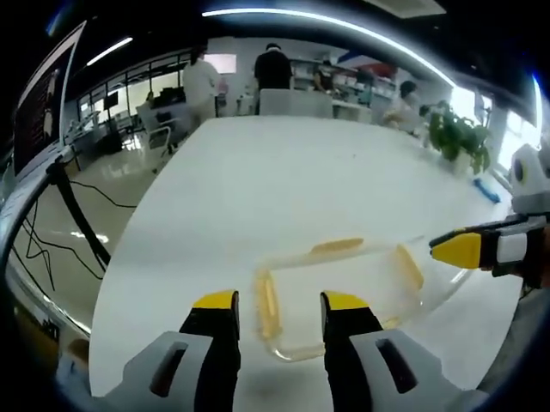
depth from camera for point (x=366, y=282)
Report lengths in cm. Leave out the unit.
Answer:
17.4
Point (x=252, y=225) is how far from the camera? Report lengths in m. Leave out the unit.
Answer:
0.243
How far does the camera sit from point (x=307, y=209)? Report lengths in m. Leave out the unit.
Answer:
0.273
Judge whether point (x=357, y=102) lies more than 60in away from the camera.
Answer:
Yes.
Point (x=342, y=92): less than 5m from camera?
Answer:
Yes.
